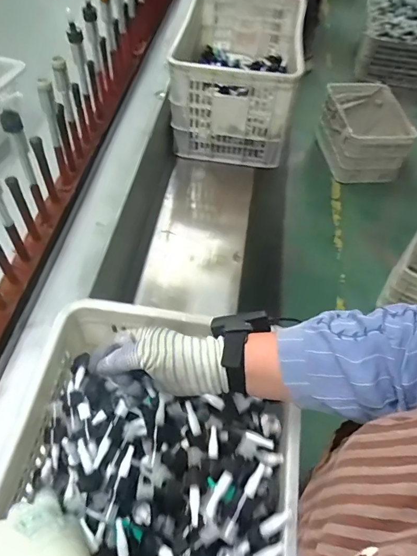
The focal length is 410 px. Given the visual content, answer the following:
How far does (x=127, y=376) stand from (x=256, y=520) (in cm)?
22.5

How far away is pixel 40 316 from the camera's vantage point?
0.695 metres

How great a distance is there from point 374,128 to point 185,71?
128.4 centimetres

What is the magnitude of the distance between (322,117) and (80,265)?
194.6cm

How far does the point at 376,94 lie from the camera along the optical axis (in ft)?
7.465

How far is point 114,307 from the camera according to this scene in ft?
1.972

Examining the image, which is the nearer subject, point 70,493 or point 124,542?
point 124,542

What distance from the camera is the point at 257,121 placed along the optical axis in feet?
3.765

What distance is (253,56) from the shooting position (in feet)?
4.693

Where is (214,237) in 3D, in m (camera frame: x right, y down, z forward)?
(0.015, -0.110, 1.129)

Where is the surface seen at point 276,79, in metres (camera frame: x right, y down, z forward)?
(0.162, -0.473, 0.997)

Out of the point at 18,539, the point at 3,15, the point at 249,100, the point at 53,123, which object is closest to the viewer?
the point at 18,539

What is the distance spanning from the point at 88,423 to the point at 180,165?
85.1 centimetres

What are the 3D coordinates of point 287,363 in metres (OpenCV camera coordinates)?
(0.082, 0.090, 0.423)

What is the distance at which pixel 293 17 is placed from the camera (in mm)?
1314

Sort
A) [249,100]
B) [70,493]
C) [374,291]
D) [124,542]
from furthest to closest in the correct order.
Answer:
[374,291] > [249,100] > [70,493] > [124,542]

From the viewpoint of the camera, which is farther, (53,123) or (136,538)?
(53,123)

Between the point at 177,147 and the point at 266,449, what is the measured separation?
944 millimetres

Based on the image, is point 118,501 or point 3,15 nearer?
point 118,501

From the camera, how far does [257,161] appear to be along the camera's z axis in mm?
1236

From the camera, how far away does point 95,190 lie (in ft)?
2.889

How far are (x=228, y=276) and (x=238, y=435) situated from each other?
20.94 inches

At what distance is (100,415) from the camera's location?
56.7 centimetres
